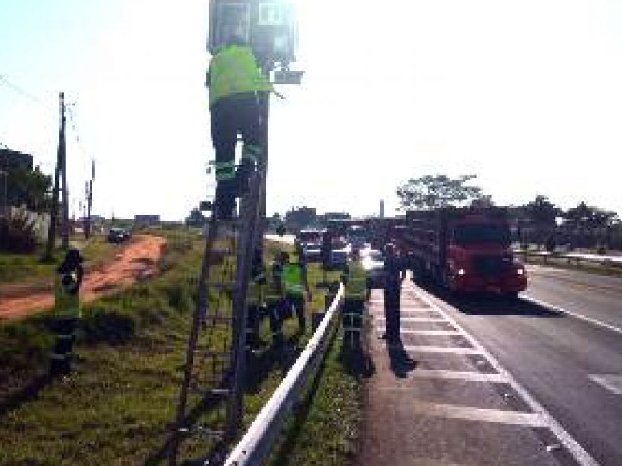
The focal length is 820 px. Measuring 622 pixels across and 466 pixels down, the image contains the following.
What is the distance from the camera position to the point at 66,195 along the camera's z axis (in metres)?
50.7

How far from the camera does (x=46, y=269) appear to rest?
107ft

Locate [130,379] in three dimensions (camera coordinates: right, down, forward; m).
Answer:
(-2.45, 1.99, 11.15)

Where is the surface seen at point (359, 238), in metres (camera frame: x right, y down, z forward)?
(3.71, 0.44, 62.86)

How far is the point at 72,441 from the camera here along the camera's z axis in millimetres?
7813

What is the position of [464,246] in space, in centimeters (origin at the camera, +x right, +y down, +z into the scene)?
(519, 45, 2750)

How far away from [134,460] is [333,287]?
40.8 feet

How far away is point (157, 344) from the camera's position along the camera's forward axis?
579 inches

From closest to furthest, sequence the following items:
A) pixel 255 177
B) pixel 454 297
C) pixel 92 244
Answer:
pixel 255 177 < pixel 454 297 < pixel 92 244

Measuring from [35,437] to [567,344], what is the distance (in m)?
10.9

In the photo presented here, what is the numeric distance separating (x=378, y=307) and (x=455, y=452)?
16.8m

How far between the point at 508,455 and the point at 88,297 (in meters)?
18.2

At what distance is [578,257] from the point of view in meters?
55.0

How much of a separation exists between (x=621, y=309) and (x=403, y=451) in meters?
17.1

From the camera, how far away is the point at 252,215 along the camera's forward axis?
635 centimetres

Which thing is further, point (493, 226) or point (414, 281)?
point (414, 281)

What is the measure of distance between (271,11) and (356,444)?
4.22 metres

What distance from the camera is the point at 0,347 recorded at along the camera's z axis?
34.9 ft

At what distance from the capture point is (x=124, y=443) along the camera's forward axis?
781 cm

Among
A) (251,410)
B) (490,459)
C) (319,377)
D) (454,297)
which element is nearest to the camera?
(490,459)

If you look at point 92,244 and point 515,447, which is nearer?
point 515,447

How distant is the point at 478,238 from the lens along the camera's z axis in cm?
2806

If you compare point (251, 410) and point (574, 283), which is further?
point (574, 283)
